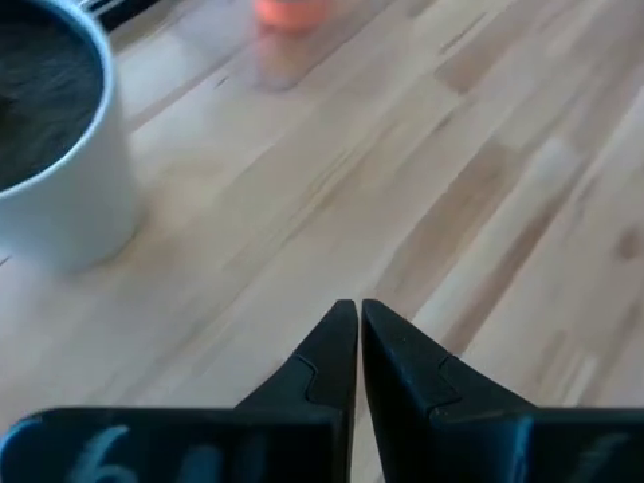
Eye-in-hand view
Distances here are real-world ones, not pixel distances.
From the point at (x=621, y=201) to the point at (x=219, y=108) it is 373 mm.
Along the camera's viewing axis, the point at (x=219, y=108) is 376 mm out.
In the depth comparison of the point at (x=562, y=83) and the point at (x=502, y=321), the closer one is the point at (x=502, y=321).
